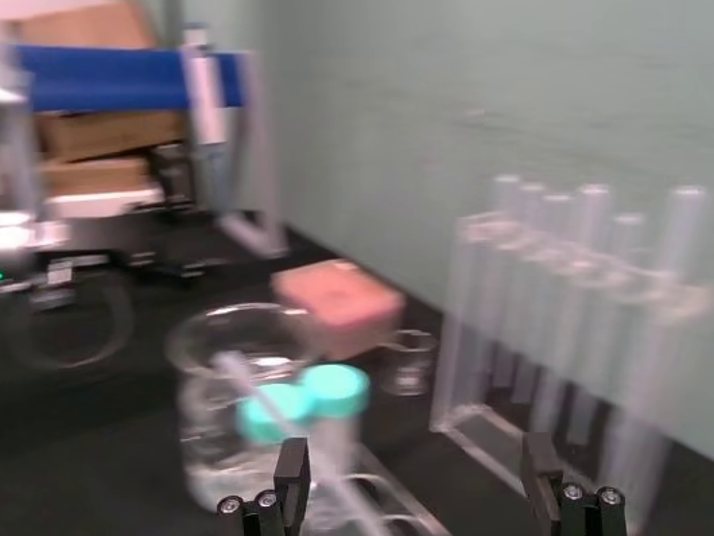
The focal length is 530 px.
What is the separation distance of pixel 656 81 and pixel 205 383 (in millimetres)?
634

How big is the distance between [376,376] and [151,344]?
0.771ft

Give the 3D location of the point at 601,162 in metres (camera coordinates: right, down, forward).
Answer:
(0.338, -0.146, 0.714)

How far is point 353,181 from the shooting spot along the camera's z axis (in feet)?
3.959

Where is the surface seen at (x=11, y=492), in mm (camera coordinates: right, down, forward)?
(-240, 156, 378)

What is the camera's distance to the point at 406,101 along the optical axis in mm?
1007

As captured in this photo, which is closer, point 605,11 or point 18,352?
point 18,352

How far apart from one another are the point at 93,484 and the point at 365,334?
0.885ft

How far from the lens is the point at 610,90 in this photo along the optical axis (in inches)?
26.90

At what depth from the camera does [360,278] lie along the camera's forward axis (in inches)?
23.30

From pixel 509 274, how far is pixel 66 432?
0.631 m

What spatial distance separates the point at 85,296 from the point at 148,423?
0.266 m

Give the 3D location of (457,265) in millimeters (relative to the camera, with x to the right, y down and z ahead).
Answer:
(189, -4, 992)

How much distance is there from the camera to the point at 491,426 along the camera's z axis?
44.4 centimetres

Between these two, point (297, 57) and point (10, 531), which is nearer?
point (10, 531)

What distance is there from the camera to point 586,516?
14.4cm

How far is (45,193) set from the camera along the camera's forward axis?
1746 millimetres

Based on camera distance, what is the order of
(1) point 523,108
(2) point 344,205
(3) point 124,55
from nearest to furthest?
(3) point 124,55 < (1) point 523,108 < (2) point 344,205

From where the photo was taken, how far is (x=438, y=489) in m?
0.389

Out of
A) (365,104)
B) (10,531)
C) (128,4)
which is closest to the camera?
(10,531)

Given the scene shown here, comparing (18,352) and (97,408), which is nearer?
(97,408)

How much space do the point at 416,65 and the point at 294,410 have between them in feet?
2.729

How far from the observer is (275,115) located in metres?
1.437
